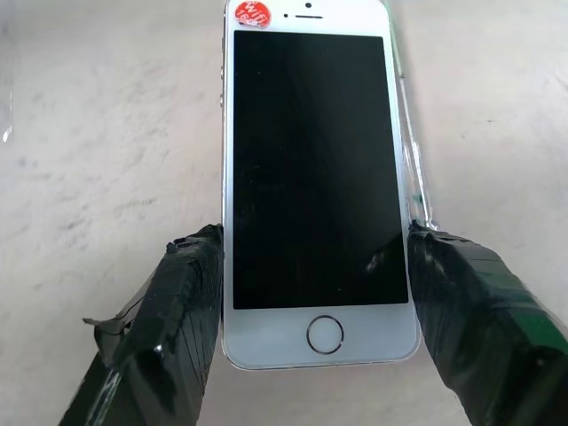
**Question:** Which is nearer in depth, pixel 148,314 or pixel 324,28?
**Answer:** Pixel 148,314.

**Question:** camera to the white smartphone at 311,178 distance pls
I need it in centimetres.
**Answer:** 10.4 cm.

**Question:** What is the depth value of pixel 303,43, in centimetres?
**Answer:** 11.5 cm.

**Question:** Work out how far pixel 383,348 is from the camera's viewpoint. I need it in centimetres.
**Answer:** 9.6 cm.

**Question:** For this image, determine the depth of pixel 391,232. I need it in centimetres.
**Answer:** 10.2 cm.

